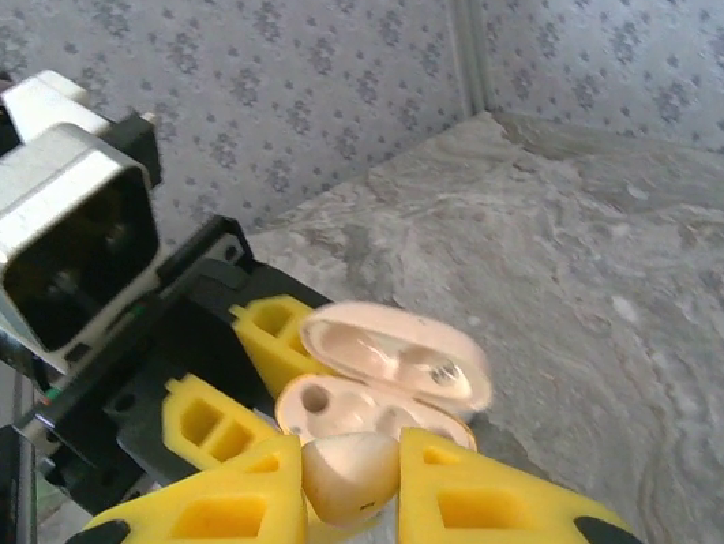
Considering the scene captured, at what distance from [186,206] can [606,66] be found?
564mm

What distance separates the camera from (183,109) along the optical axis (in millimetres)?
659

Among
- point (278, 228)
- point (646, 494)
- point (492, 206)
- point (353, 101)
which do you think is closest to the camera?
point (646, 494)

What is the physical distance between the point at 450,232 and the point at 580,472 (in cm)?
30.1

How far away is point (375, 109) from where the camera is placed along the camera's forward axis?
0.80 meters

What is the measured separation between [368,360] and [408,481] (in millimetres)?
63

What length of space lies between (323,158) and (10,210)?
27.59 inches

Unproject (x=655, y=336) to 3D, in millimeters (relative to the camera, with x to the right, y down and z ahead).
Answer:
(209, 46, 384)

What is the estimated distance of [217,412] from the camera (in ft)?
0.45

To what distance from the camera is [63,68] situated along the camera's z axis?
0.58m

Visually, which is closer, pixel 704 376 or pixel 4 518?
pixel 704 376

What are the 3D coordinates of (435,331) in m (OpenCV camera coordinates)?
(0.018, 0.014, 0.129)

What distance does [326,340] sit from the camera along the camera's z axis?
135 mm

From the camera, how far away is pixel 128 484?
5.85 inches

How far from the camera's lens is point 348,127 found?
0.78 m

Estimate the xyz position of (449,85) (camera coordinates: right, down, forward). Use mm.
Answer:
(139, -298, 845)

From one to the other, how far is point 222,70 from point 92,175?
61.9 centimetres

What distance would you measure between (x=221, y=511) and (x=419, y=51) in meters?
0.82

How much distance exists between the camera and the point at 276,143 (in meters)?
0.74

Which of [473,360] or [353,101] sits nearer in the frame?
[473,360]

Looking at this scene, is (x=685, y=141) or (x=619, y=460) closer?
(x=619, y=460)

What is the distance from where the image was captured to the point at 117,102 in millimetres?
619

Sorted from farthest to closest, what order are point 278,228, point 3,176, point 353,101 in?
1. point 353,101
2. point 278,228
3. point 3,176
